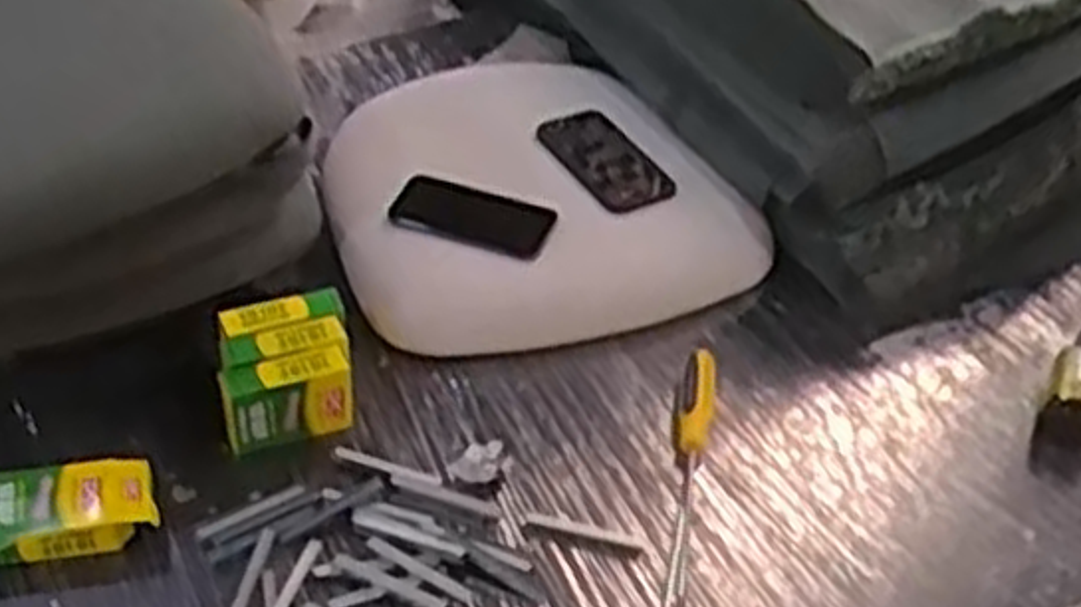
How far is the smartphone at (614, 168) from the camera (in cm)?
140.1
